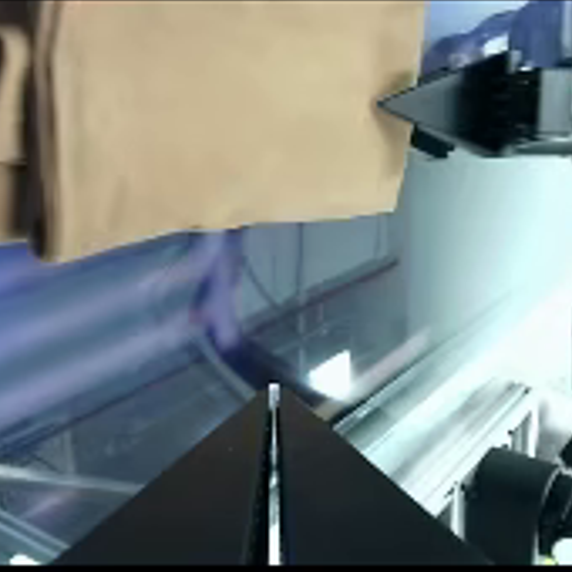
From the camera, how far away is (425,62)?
618 mm

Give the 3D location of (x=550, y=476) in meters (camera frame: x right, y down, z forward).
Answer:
(0.254, 0.183, 0.780)

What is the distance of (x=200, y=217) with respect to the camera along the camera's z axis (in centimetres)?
41.6

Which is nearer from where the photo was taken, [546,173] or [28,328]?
[28,328]

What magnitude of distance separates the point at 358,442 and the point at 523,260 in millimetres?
376

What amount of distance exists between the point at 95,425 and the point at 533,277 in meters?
0.680

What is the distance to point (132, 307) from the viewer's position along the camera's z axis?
397 mm

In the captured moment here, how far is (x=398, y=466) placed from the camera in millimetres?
712

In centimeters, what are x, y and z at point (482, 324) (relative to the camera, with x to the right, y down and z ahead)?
(20.2, 4.0, 83.5)

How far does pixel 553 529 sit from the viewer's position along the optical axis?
2.493 feet

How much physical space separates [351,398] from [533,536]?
275 millimetres

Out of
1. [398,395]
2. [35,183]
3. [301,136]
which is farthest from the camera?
[398,395]

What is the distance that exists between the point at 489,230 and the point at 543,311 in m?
0.220

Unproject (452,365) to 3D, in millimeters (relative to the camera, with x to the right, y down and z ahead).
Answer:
(161, 77, 786)

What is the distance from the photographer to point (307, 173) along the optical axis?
485 millimetres

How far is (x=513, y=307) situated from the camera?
0.902m

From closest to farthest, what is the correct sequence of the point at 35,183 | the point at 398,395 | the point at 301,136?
1. the point at 35,183
2. the point at 301,136
3. the point at 398,395

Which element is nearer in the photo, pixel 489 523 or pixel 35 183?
pixel 35 183

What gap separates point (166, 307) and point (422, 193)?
0.970 feet

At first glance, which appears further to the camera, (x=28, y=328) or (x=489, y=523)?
(x=489, y=523)

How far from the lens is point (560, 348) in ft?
3.542

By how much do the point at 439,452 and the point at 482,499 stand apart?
0.220 ft

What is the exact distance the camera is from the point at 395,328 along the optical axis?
661 mm
